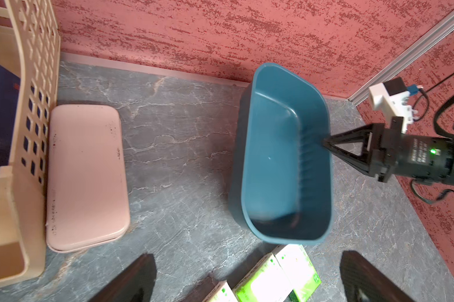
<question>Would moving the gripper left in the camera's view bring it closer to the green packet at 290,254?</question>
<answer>No.</answer>
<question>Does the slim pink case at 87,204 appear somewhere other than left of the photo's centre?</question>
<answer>No.</answer>
